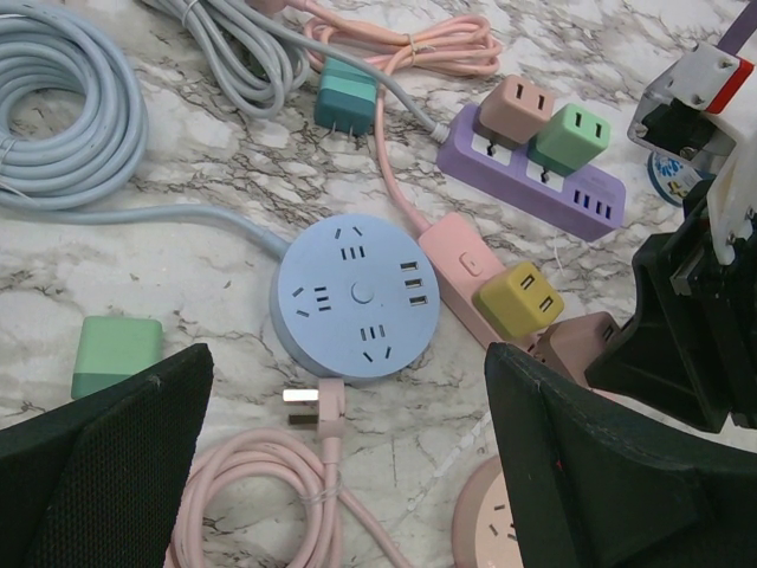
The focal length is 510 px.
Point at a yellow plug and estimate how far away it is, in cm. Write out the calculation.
Pixel: (517, 301)
Edge pixels: (496, 275), (539, 328)
Size in the image = √((539 - 496)² + (328 - 275)²) = 68 px
Actual size ≈ 4.1 cm
Distance from the camera = focal length · actual size / size in the image = 510 · 4.1 / 68 = 30.8 cm
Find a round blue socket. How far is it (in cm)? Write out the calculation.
Pixel: (356, 283)
Edge pixels: (271, 297), (439, 297)
Size in the image = 439 - 271 = 168 px
Actual size ≈ 11.0 cm
Distance from the camera = focal length · actual size / size in the image = 510 · 11.0 / 168 = 33.4 cm
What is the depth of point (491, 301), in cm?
33.1
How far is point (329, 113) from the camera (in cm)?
36.9
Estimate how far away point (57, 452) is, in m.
0.074
